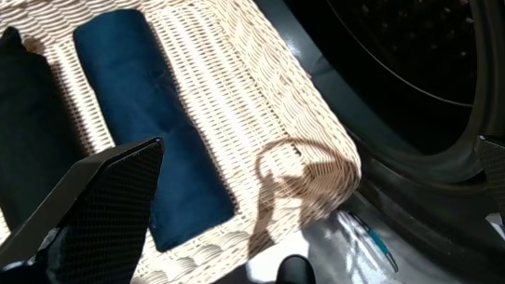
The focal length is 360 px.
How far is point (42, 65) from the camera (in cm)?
36.1
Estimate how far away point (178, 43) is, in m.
0.43
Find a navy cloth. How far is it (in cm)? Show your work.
Pixel: (146, 120)
Edges: (106, 13), (198, 233)
Span in pixels = √((198 - 106)² + (233 - 13)²) = 238 px
Physical span ≈ 24.4 cm
Depth = focal length · physical span / span in pixels = 360 · 24.4 / 238 = 36.9 cm
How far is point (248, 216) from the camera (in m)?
0.36
